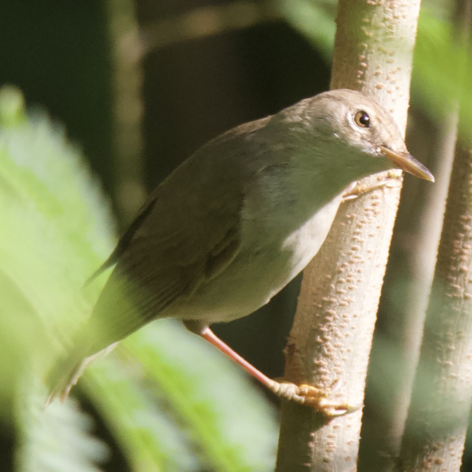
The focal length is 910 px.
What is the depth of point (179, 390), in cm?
18.1
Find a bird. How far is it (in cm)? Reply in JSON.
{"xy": [240, 228], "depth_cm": 24.9}
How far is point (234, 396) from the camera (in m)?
0.19
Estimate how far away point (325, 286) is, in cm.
22.9
